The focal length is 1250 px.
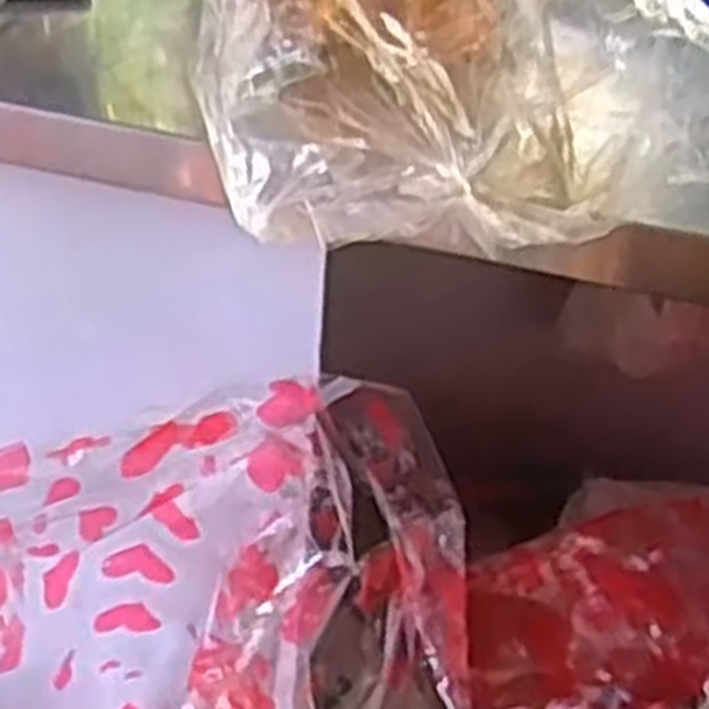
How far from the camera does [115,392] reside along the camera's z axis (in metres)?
0.638

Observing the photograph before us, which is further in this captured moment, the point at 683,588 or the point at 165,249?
the point at 683,588

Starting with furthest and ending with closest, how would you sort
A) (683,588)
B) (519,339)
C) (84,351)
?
(519,339) → (683,588) → (84,351)

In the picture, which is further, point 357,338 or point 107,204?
point 357,338

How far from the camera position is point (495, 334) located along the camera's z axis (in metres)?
1.403

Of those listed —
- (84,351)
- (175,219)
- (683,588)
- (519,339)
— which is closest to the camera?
(175,219)

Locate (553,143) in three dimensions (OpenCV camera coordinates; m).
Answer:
(0.082, -0.087, 0.513)

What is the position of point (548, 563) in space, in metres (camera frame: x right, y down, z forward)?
(0.157, 0.168, 1.024)

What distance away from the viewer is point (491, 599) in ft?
3.368

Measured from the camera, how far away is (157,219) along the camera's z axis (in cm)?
56.9

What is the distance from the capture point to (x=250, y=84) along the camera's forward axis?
44.9 cm

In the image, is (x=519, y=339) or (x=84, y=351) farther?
(x=519, y=339)

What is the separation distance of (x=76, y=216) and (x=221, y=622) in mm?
199

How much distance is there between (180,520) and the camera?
637 mm

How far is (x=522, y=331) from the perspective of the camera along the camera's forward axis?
1394 mm

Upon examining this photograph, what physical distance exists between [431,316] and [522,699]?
537 millimetres

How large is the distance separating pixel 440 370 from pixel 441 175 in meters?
1.019

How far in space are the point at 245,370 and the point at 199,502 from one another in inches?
2.87

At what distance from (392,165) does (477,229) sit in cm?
3.8

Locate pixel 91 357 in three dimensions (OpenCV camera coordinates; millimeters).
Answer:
(-134, 2, 630)

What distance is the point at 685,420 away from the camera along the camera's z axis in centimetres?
134.5

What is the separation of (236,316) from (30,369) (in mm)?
130

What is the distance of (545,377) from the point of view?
1405mm
